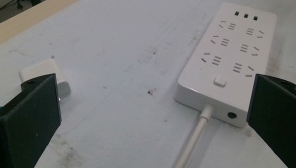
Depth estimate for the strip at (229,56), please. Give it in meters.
0.279 meters
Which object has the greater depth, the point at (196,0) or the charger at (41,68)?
the point at (196,0)
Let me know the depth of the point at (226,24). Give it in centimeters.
32.6 centimeters
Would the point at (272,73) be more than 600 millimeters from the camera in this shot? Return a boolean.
false
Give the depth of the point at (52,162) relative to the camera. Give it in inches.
8.1 inches
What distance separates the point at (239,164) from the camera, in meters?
0.217 meters
